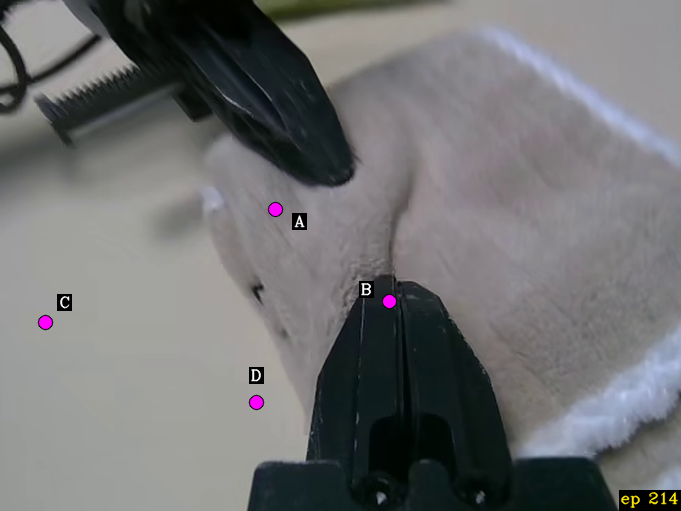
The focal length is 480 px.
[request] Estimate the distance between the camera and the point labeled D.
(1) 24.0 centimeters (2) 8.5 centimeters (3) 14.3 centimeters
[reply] (3) 14.3 centimeters
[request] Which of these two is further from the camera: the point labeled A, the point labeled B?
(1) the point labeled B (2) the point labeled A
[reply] (2) the point labeled A
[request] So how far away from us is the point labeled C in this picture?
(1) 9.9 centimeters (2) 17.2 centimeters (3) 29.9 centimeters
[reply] (2) 17.2 centimeters
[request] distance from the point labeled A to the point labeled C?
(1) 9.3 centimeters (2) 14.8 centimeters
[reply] (1) 9.3 centimeters
